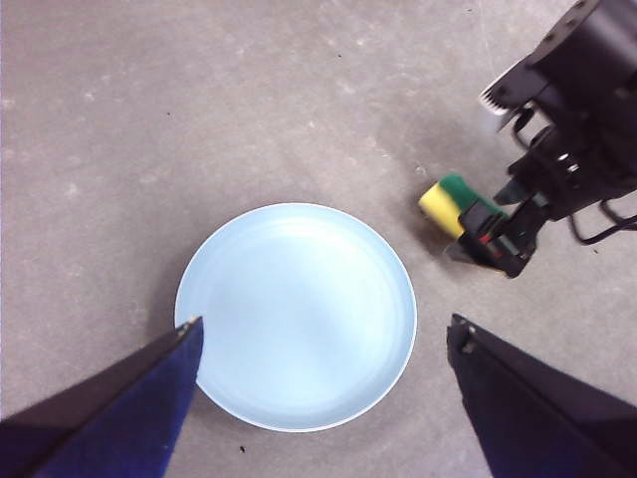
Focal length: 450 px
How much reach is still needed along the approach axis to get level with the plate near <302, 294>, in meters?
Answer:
0.242 m
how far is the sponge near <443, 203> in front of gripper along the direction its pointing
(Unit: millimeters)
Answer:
298 mm
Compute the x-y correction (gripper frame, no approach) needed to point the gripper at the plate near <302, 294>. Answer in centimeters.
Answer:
left by 2.1 cm and down by 11.3 cm
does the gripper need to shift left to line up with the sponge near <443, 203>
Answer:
no
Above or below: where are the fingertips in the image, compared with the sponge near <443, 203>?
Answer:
below
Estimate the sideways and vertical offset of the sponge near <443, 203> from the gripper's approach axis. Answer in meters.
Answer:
right by 0.111 m and down by 0.046 m
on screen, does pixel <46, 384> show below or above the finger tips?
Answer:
below
